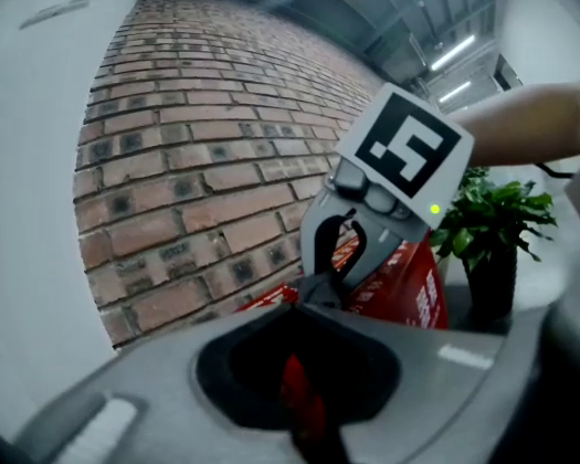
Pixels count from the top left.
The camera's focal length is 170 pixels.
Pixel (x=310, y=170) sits 43.0 cm from the camera.
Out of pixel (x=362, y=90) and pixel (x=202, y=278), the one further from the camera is pixel (x=362, y=90).
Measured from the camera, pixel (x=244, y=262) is 28.9 cm away.
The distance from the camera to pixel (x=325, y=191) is 15.4 cm.
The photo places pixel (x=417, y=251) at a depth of 20.5 cm.
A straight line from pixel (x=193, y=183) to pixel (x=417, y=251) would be 37.8 cm long.
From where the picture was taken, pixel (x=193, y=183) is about 26.8 cm away.
